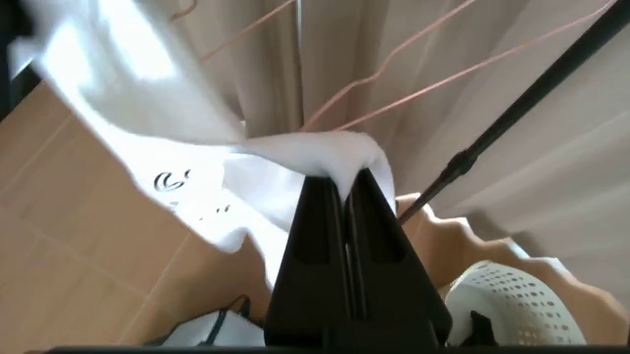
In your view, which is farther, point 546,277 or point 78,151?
point 78,151

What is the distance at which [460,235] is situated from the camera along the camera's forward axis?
1.314m

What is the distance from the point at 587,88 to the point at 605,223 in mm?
496

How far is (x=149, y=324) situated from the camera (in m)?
1.184

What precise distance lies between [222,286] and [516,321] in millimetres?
1071

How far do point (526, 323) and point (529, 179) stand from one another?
55.5 centimetres

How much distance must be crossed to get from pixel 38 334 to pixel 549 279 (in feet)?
6.354

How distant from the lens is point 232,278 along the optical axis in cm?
125.4

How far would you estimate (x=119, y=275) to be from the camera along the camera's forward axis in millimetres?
1245

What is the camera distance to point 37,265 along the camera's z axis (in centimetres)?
125.0

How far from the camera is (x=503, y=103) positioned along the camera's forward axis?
673 mm

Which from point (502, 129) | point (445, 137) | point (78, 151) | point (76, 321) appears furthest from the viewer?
point (78, 151)

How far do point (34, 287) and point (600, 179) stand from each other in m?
1.833

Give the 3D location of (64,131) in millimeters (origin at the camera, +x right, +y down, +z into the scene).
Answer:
(-1169, -219, 1484)

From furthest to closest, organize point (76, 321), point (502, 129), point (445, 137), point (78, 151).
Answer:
point (78, 151)
point (76, 321)
point (445, 137)
point (502, 129)

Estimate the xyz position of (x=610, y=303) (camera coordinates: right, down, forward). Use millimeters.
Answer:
(1122, 475, 1206)

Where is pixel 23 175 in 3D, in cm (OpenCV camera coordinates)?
(-128.0, -1.1, 139.3)

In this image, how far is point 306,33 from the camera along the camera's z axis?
0.695m

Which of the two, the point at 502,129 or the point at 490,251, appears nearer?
the point at 502,129

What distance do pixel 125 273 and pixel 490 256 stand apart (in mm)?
1451

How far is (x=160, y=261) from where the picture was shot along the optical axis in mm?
1271

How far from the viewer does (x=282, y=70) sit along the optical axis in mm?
901

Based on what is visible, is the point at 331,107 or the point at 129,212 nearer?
the point at 331,107
